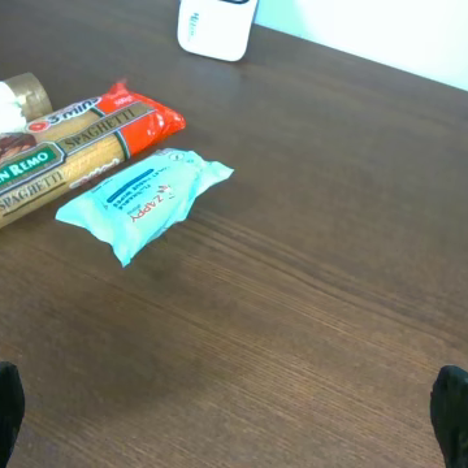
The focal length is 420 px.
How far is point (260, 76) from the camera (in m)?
0.540
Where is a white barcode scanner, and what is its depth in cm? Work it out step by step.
Location: (199, 37)
Opposite edges: (178, 30), (250, 30)
Apparent span = 250 - 178 = 72 px
Real span ≈ 9.1 cm
Depth = focal length × real span / apparent span = 420 × 9.1 / 72 = 53.1 cm
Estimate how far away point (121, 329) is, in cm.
29.4
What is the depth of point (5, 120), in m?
0.367
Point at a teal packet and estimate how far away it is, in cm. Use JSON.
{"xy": [139, 202], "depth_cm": 32.5}
